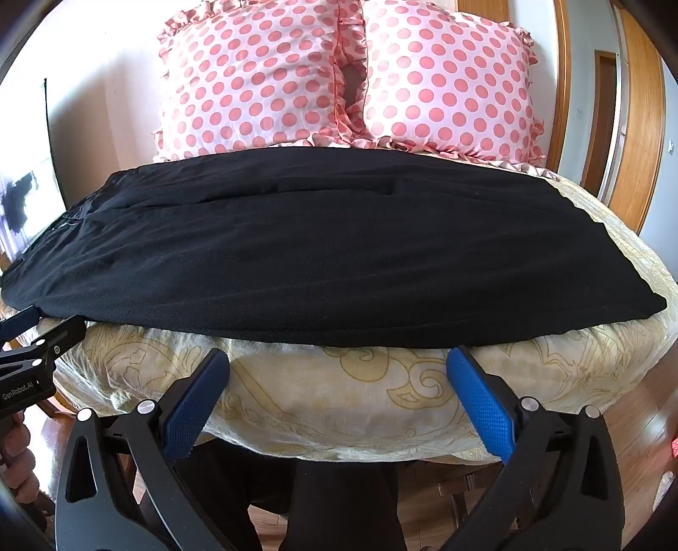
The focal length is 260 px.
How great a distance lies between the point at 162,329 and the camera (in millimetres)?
123

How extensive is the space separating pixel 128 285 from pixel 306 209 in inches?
6.34

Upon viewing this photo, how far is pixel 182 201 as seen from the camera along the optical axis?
0.251 metres

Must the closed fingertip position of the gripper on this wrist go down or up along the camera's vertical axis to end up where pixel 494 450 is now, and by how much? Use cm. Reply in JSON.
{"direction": "down", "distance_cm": 1.8}

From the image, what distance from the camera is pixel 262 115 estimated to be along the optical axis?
0.423 m

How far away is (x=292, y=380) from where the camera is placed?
0.109 meters

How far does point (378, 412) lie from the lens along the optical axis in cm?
9.8

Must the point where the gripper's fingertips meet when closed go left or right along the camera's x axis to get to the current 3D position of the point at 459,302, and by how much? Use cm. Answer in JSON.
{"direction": "right", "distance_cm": 6.6}

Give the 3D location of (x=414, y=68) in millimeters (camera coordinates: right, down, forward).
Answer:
(142, -384, 355)

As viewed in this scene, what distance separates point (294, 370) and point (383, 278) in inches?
2.85

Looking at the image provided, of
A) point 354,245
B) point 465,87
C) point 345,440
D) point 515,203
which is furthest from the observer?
point 465,87

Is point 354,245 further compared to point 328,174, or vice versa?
point 328,174

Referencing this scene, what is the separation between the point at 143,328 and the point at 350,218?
170 mm

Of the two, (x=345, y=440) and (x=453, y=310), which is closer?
(x=345, y=440)

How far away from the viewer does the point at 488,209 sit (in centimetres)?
22.8

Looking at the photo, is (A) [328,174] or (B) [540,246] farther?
(A) [328,174]

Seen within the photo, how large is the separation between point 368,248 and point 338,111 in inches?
16.38

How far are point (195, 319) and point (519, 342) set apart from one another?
17.8cm

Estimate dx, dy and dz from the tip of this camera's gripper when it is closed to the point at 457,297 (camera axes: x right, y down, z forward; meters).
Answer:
(0.067, -0.024, 0.008)

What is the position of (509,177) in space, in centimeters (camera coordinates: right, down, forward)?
(27.6, -15.8, 33.2)

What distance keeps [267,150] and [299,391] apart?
40.2 centimetres

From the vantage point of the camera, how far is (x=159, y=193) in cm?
26.7

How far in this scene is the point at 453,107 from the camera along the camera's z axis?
376 mm

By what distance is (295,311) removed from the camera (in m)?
0.132

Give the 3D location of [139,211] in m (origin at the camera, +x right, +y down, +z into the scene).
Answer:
(-0.243, -0.079, 0.244)

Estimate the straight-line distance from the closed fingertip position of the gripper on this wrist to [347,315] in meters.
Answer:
0.017

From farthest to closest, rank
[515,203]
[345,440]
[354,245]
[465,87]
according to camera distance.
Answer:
[465,87] → [515,203] → [354,245] → [345,440]
